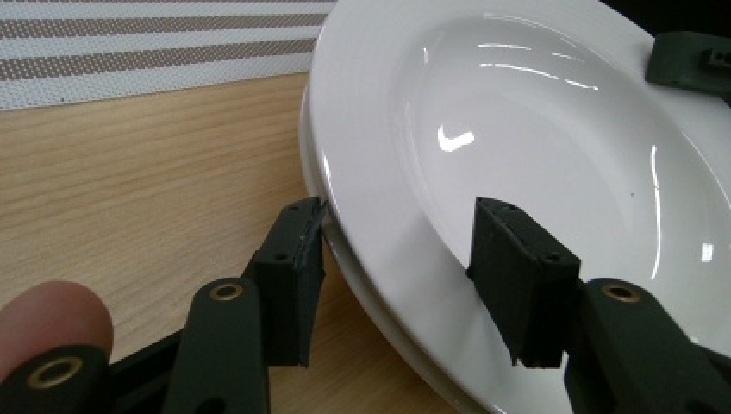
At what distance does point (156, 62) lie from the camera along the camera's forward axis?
16.3cm

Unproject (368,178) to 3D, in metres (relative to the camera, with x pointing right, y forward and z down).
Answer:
(0.001, 0.099, -0.008)

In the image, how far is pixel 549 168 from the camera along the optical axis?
0.590 feet

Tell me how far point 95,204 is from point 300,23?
15.5 cm

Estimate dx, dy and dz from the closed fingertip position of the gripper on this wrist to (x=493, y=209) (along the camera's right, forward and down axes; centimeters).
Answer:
(2.0, -2.7, -0.7)

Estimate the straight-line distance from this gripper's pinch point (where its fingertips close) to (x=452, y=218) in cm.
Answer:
4.2

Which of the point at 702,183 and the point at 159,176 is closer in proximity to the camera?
the point at 159,176

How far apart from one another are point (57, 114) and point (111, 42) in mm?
46

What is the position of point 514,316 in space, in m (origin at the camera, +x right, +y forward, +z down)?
(0.029, 0.073, 0.021)

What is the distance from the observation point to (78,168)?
5.00 inches

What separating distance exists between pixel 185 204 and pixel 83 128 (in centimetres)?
4.6

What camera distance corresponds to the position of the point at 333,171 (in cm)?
9.6

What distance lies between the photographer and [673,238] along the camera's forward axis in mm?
167

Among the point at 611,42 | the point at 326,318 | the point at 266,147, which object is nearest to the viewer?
the point at 326,318

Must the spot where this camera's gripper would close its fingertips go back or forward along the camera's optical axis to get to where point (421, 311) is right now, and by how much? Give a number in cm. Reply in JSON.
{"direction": "back", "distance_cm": 2.8}

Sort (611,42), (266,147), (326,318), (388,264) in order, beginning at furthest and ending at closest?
(611,42)
(266,147)
(326,318)
(388,264)

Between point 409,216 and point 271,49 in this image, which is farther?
point 271,49

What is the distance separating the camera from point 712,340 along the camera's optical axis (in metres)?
0.124

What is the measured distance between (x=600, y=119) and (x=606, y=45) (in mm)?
37

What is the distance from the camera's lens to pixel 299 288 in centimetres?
7.1

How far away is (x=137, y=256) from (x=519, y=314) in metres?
0.114

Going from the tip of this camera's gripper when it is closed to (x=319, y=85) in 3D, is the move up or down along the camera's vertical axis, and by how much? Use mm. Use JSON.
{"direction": "up", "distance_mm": 42}

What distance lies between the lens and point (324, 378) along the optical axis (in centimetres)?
12.2

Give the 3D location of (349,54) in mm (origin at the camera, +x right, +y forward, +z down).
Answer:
(-5, 121, -50)

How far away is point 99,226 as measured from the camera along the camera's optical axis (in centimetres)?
12.0

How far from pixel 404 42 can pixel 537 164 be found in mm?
87

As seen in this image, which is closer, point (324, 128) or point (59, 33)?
point (324, 128)
